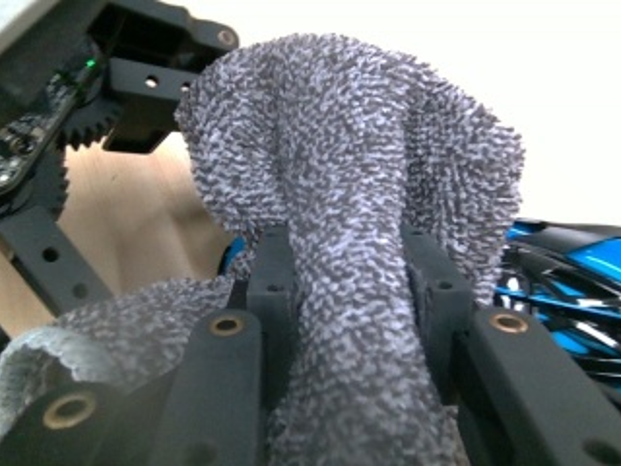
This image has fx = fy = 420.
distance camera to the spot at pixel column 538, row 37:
20.1 cm.
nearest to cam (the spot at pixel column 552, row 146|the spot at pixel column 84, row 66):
The spot at pixel column 84, row 66.
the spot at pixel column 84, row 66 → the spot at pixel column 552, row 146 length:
17.0 cm.
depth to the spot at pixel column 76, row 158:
18.7 cm.
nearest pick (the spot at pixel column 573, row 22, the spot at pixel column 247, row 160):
The spot at pixel column 247, row 160.
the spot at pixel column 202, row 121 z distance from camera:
8.7 cm.
